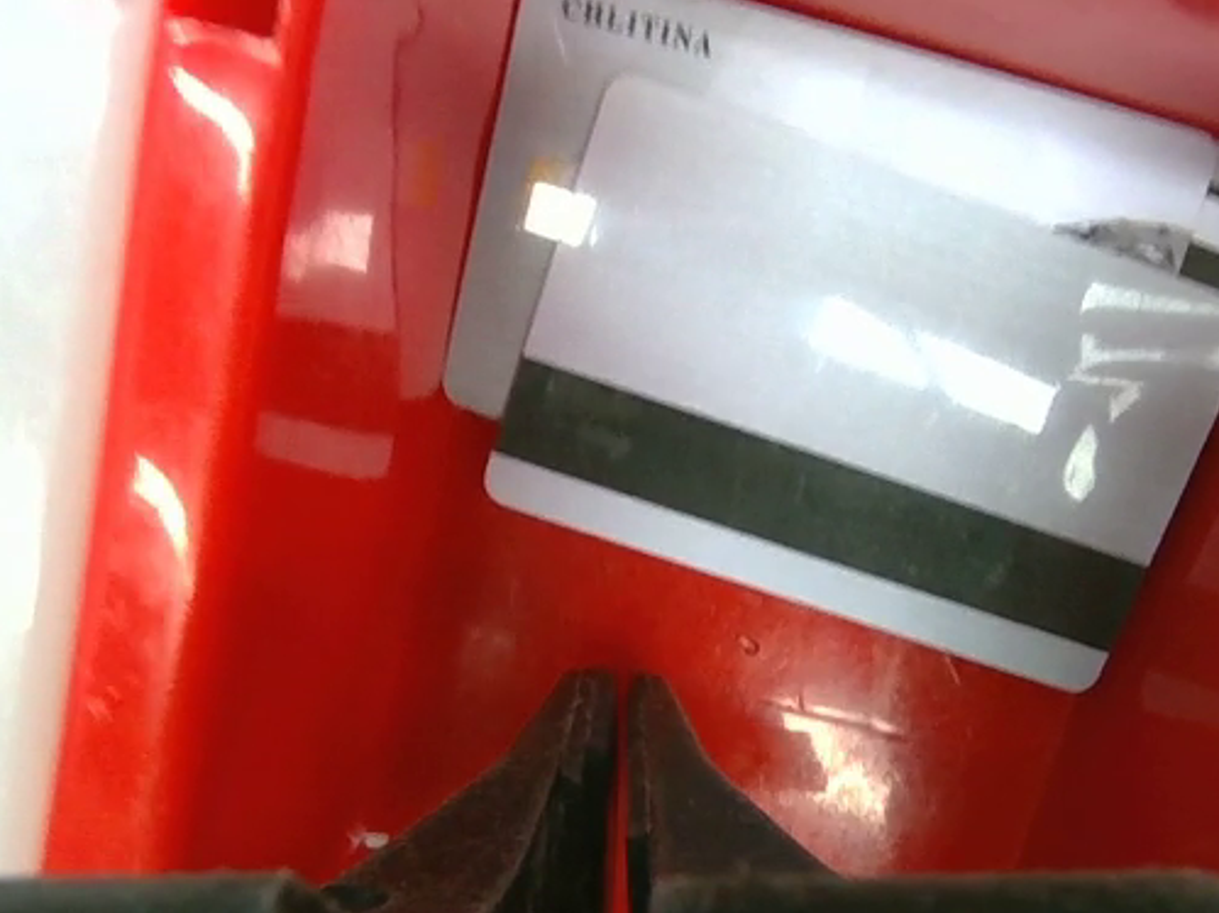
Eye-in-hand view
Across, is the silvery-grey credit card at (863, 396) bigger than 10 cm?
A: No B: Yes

A: No

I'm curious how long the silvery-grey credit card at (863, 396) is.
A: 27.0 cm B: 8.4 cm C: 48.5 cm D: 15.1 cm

B: 8.4 cm

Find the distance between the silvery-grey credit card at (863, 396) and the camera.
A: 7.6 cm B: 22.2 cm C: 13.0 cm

C: 13.0 cm

